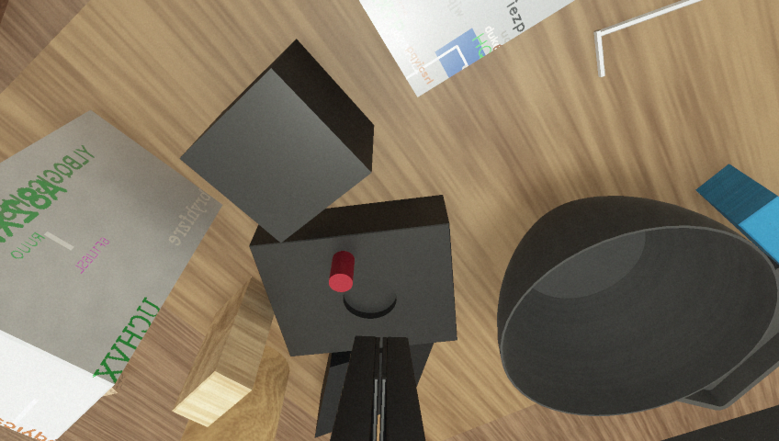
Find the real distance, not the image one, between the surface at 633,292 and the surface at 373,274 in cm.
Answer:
17 cm
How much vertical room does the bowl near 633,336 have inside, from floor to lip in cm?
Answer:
7 cm
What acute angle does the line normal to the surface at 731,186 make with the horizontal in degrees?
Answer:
0°
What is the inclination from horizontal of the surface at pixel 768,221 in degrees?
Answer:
0°
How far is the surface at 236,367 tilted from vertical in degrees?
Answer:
0°
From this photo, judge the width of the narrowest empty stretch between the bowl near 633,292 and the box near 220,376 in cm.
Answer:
13 cm
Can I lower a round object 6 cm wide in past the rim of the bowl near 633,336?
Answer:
yes
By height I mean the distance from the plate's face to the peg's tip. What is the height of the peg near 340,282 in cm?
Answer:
2 cm
